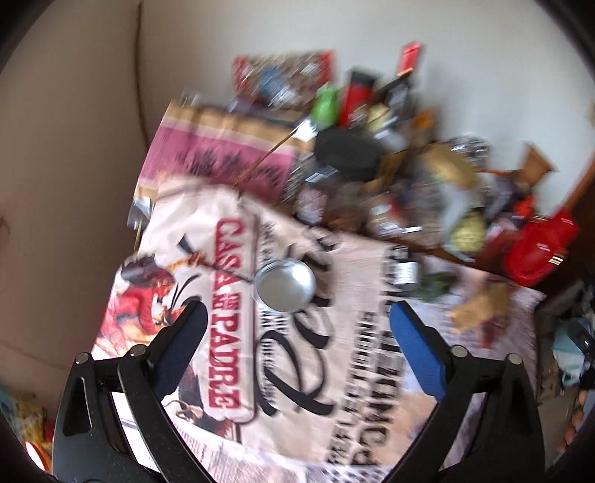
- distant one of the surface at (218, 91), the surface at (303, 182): The surface at (218, 91).
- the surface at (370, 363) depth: 9.2 inches.
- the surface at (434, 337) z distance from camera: 3.0 inches.
